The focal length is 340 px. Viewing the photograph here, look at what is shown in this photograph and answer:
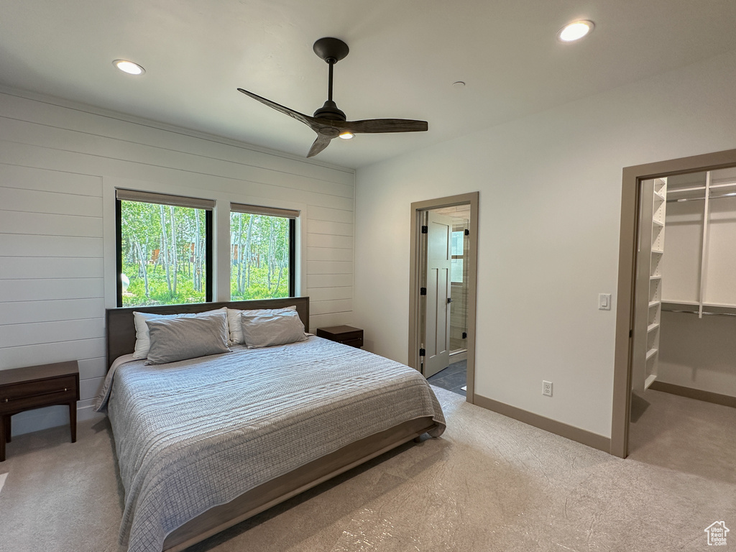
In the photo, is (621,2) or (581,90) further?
(581,90)

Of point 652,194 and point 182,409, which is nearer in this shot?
point 182,409

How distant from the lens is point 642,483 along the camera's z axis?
223cm

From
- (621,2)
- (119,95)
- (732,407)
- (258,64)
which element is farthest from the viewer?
(732,407)

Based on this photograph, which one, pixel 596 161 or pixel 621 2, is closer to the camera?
pixel 621 2

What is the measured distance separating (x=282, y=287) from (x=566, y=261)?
3.08 meters

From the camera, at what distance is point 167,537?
1573mm

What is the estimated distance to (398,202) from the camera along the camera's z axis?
165 inches

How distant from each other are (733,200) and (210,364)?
17.4ft

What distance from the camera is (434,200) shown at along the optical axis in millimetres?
3758

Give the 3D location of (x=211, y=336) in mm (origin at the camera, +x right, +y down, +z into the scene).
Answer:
(-1412, 542, 3092)

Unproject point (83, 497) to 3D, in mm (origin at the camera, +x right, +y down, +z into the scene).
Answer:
(-1708, 1328, 2057)

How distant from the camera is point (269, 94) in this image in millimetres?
2686

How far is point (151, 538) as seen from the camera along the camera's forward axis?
146cm

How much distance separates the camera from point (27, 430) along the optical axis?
2.78 m

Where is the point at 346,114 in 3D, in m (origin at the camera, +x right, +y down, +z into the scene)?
(-0.19, -1.42, 3.01)

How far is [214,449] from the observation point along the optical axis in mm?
1679

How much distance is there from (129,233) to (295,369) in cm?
214

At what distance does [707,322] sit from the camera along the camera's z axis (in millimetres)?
3680

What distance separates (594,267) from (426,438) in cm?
191

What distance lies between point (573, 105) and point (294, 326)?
10.5 ft

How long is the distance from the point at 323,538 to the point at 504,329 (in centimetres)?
227

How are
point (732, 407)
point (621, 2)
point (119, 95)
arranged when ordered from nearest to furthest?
point (621, 2) → point (119, 95) → point (732, 407)
